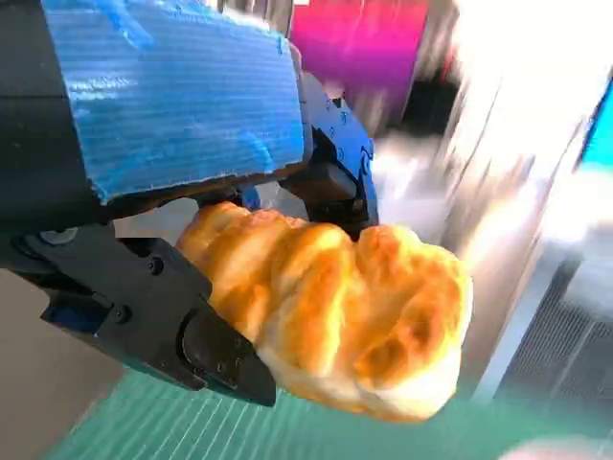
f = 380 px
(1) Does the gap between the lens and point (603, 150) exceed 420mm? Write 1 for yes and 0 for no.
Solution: 1
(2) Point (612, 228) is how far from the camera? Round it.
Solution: 87cm
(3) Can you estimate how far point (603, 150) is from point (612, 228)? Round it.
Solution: 18cm
